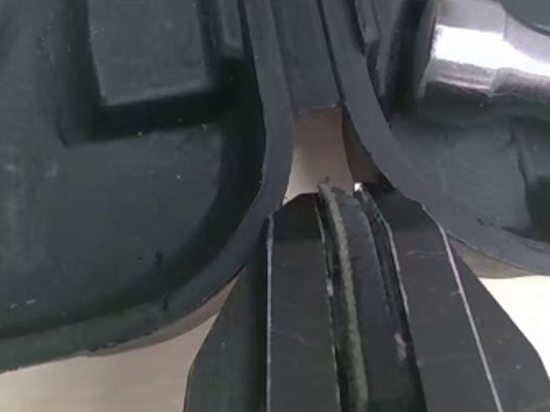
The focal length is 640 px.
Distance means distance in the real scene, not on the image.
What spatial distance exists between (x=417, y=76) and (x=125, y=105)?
0.053 m

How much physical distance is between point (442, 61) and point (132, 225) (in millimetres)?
62

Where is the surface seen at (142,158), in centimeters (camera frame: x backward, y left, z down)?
(-12.0, 2.5, -0.9)

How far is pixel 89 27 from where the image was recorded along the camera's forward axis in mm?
120

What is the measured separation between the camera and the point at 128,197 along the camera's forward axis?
118 millimetres

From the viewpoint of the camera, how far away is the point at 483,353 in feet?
0.212

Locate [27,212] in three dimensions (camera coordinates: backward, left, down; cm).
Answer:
(-11.9, 4.5, 0.1)

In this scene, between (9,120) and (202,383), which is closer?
(202,383)

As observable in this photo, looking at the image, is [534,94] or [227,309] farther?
[534,94]

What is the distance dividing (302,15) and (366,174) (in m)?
0.030

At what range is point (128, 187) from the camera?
4.68 inches

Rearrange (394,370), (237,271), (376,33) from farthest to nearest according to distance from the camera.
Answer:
1. (376,33)
2. (237,271)
3. (394,370)

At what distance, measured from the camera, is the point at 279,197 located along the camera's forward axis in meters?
0.091

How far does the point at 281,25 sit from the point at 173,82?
0.080 feet

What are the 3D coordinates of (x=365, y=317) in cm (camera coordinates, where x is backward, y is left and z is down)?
(-6.7, -0.9, 1.1)

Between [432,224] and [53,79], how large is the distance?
0.080 m

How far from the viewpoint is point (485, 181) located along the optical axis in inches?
4.72

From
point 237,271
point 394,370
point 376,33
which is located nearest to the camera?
point 394,370

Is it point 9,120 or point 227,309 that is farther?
point 9,120

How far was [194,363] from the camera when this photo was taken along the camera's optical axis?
6.8 cm

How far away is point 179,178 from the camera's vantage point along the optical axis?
11.8 cm

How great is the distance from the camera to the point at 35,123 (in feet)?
0.400
